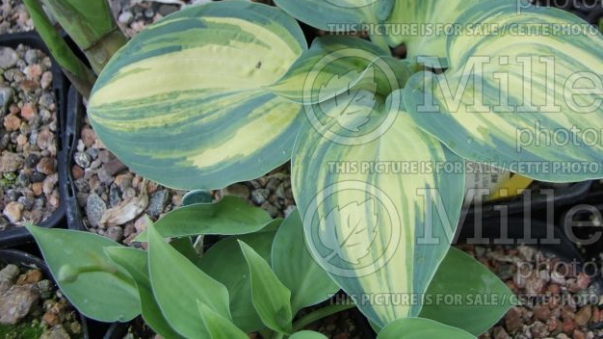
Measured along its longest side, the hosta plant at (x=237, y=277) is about 9.1 in.
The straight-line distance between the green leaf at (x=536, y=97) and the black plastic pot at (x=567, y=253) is 6.2 in.
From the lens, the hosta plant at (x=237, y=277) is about 23.0 in away.
